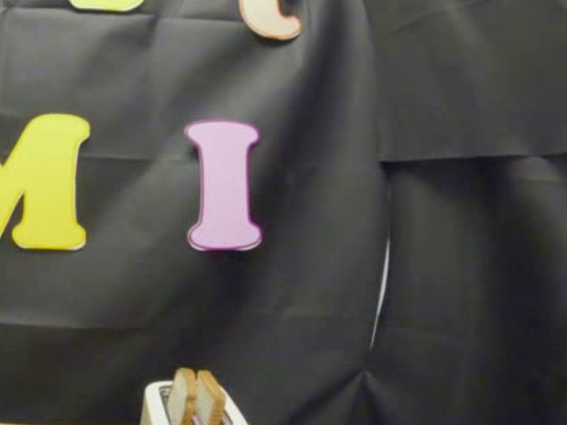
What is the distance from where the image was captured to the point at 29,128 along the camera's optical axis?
756 millimetres

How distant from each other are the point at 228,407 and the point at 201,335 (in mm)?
381

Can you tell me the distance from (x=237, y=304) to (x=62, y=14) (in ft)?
2.768

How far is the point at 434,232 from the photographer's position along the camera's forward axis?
92.0 centimetres

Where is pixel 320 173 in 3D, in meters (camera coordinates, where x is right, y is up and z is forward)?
(0.092, 0.100, 1.020)

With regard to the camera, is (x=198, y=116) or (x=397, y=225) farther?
(x=397, y=225)

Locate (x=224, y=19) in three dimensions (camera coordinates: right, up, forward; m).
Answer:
(-0.095, 0.548, 1.012)

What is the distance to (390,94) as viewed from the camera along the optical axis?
105.3cm

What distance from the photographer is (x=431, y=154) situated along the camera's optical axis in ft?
3.063

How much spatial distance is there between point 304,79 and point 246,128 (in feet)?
0.729

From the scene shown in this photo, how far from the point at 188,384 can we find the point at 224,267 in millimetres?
397

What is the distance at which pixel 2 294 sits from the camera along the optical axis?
68.8 cm

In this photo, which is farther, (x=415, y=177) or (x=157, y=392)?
(x=415, y=177)

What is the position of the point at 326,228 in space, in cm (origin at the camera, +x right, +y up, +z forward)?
(10.1, -3.8, 100.1)

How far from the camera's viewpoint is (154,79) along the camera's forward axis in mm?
905

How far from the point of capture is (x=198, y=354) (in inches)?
34.53

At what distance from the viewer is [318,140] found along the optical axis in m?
1.035

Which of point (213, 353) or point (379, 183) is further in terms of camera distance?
point (379, 183)

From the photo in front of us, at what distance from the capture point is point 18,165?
73.6cm

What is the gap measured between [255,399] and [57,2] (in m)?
1.142

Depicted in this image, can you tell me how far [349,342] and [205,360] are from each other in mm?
348
